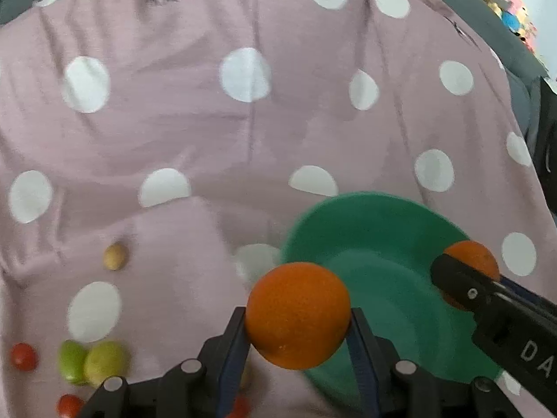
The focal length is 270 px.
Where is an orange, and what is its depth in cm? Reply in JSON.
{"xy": [297, 320], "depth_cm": 9.8}
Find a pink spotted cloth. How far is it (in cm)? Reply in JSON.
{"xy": [181, 127], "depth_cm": 28.6}
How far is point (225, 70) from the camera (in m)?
0.264
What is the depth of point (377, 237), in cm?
28.2
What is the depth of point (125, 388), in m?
0.063
